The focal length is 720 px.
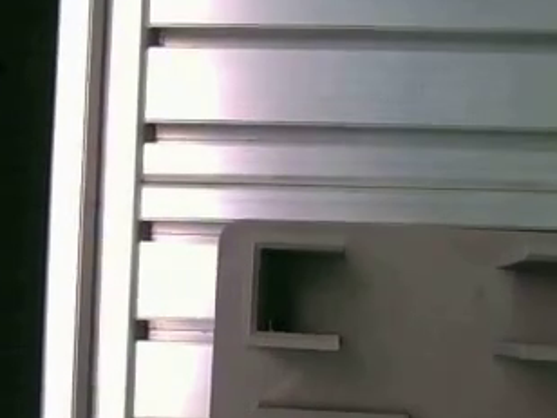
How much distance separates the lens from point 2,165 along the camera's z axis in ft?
3.884

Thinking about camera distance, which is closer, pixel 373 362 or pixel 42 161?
pixel 373 362

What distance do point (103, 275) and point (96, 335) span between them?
0.080 ft

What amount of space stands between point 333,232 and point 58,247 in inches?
4.36

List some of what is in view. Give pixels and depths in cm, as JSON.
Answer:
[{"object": "grey plastic fixture plate", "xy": [471, 379], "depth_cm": 26.9}]

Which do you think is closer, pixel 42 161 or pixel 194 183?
pixel 194 183

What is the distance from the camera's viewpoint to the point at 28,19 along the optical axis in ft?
3.985

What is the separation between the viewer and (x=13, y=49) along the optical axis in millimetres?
1209

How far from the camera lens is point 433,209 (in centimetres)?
28.6

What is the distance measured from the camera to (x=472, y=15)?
29.5cm

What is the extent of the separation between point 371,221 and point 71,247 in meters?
0.121

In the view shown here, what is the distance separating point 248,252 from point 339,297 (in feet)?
0.171

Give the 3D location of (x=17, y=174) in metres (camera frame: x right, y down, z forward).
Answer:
(-0.426, -0.055, 1.180)

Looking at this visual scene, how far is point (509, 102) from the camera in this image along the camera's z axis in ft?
0.951

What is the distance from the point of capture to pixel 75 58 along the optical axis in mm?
300

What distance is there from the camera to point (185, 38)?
0.304m

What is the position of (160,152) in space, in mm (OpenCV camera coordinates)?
(-48, -22, 295)

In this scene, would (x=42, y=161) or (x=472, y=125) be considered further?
(x=42, y=161)
